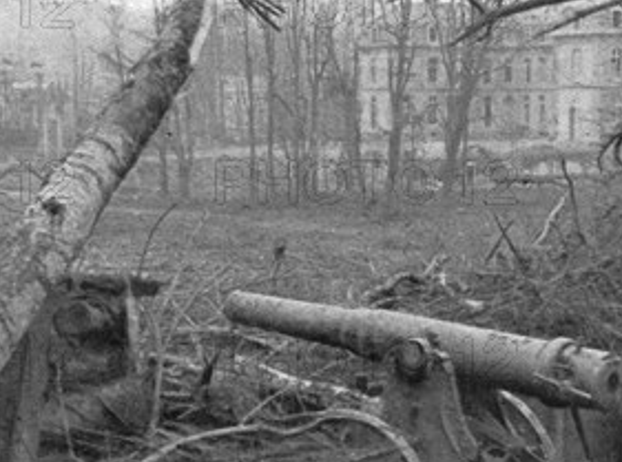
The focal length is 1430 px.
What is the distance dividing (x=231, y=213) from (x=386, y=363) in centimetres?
2606

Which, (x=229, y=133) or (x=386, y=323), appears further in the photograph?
(x=229, y=133)

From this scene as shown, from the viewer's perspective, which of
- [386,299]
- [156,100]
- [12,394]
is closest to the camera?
[12,394]

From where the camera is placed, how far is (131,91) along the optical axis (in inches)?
279

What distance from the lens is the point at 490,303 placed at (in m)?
13.4

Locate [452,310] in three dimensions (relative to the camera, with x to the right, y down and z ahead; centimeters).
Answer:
(131, 74, 1317)

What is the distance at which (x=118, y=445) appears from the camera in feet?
23.1

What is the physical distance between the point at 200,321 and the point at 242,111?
39.4 m

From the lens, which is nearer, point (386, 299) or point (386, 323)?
point (386, 323)

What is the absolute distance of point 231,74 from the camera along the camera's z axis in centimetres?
5004

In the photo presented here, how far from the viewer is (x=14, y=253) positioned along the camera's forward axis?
6001 millimetres

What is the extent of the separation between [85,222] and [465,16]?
30.2 m

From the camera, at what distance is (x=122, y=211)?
35380mm

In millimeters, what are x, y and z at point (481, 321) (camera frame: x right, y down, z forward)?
(1580, 841, 13139)

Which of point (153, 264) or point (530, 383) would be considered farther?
point (153, 264)

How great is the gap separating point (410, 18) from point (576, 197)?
22346mm

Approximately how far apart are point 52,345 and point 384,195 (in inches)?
1103

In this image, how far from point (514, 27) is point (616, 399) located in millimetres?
31918

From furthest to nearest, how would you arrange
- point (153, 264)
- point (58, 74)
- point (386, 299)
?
1. point (58, 74)
2. point (153, 264)
3. point (386, 299)

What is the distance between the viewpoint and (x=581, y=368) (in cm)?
808

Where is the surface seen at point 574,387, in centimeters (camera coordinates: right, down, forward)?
(151, 90, 810)

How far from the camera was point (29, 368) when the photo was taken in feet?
19.8

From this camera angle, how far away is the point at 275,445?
24.9 feet
